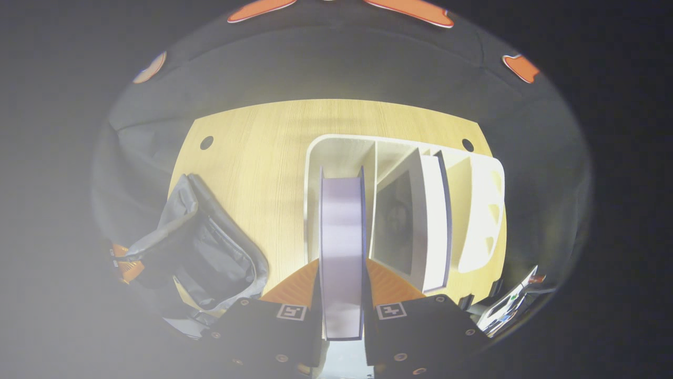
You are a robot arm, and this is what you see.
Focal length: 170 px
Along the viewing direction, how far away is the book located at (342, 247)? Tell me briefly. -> That's 118 mm.
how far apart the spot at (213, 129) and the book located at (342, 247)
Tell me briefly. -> About 603 mm, straight-line.
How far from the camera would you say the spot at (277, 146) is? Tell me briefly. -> About 405 mm.
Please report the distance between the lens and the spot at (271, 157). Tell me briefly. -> I'd say 397 mm.
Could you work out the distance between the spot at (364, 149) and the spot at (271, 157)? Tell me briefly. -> Around 267 mm, point to point.
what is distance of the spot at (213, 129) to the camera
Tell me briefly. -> 421 mm, roughly.
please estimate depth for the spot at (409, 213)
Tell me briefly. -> It's about 164 mm away.
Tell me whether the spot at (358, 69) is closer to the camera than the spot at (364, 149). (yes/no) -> no
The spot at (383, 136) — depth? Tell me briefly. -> The camera is 408 mm from the spot at (383, 136).
